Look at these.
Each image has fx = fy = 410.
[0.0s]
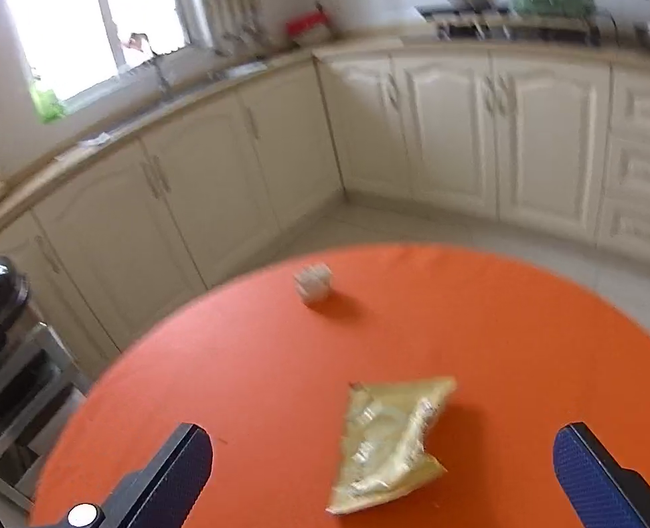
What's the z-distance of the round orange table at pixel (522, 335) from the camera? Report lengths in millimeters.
The estimated depth of the round orange table at pixel (522, 335) from the camera is 280 millimeters.
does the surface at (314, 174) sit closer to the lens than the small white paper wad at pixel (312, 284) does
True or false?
false
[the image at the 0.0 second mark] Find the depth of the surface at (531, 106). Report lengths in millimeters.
The camera sees the surface at (531, 106) at a depth of 1107 millimeters.
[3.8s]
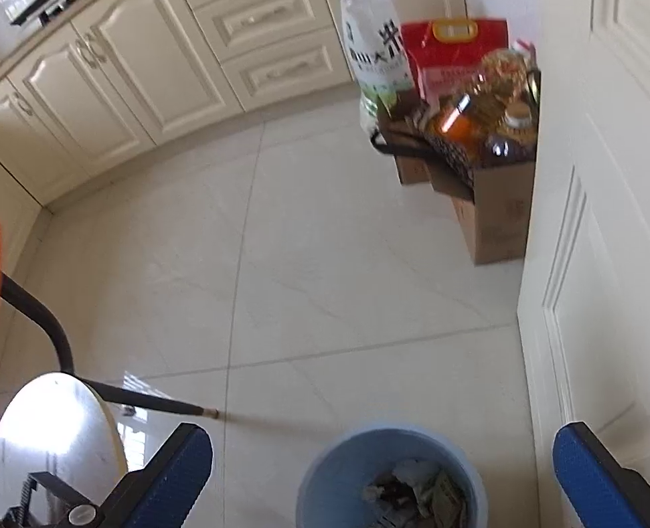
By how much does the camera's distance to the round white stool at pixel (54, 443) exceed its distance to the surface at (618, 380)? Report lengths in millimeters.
Taking the surface at (618, 380) as the reference, the round white stool at pixel (54, 443) is farther away by 130 millimeters.
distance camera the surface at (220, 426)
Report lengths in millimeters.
The distance from the camera to the surface at (220, 426) comes out to 831 millimeters.
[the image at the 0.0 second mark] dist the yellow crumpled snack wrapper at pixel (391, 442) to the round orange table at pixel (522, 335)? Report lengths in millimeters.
The yellow crumpled snack wrapper at pixel (391, 442) and the round orange table at pixel (522, 335) are 131 millimeters apart.
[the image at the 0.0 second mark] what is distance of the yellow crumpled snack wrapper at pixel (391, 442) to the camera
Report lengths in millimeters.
By my estimate, the yellow crumpled snack wrapper at pixel (391, 442) is 231 millimeters from the camera.
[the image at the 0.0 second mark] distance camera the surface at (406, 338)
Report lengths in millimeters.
The range from the camera to the surface at (406, 338) is 307 millimeters.
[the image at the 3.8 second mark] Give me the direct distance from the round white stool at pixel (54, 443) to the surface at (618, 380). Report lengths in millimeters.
The round white stool at pixel (54, 443) and the surface at (618, 380) are 606 millimeters apart.
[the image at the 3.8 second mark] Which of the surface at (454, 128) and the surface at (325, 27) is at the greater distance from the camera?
Of the two, the surface at (454, 128) and the surface at (325, 27), the farther is the surface at (325, 27).
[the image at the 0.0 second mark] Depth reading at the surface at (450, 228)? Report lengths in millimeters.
The surface at (450, 228) sits 1580 millimeters from the camera.
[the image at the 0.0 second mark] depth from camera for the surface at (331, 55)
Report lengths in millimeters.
From where the picture was taken, the surface at (331, 55) is about 1510 millimeters away.
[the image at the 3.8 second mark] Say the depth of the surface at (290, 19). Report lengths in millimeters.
Measured from the camera, the surface at (290, 19) is 1075 millimeters away.
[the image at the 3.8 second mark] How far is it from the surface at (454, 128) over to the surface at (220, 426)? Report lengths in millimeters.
The segment joining the surface at (454, 128) and the surface at (220, 426) has a length of 768 millimeters.
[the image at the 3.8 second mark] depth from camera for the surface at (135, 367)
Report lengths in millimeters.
Measured from the camera, the surface at (135, 367) is 1001 millimeters away.
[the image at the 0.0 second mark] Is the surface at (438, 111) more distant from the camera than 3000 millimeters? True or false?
false
